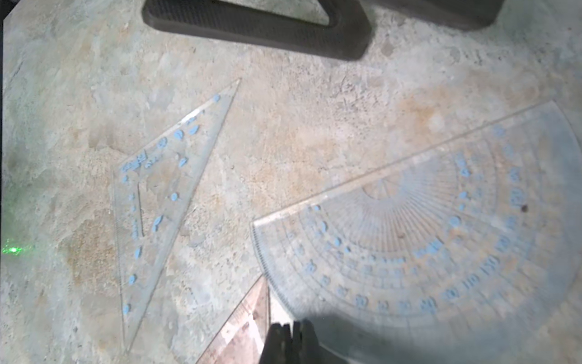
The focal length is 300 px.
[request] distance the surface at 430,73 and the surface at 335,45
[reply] 0.035 meters.
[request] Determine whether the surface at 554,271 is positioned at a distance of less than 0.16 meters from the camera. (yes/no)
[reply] Yes.
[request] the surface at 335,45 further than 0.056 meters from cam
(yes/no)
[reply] Yes.
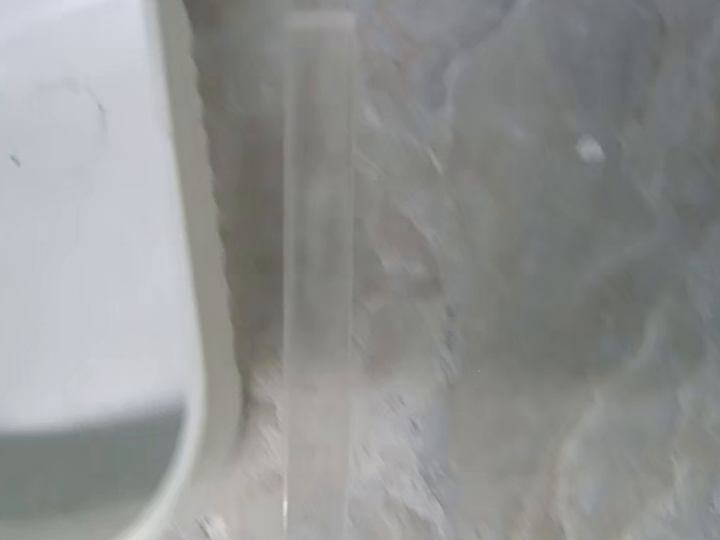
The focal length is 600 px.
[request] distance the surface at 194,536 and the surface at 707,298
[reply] 0.206 meters.
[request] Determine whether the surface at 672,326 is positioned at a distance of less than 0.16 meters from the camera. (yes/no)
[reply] No.
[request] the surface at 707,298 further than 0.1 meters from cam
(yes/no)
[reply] Yes.
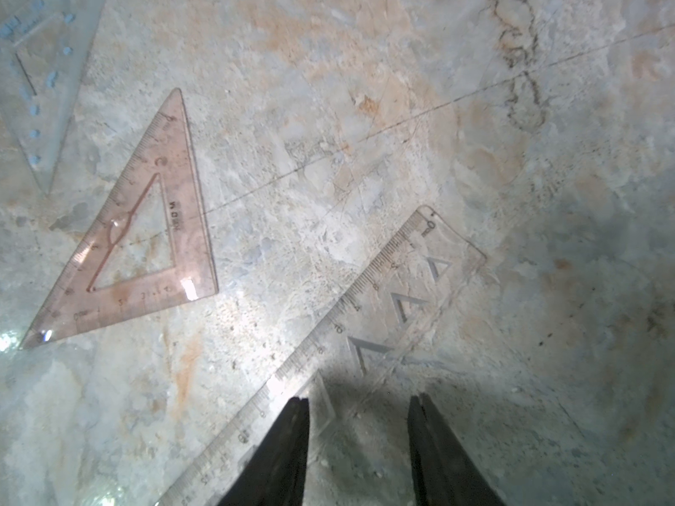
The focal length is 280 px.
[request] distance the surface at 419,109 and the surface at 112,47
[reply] 0.141 meters.
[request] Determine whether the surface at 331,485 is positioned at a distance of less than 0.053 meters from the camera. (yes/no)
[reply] No.
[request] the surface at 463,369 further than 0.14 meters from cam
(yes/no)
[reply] No.
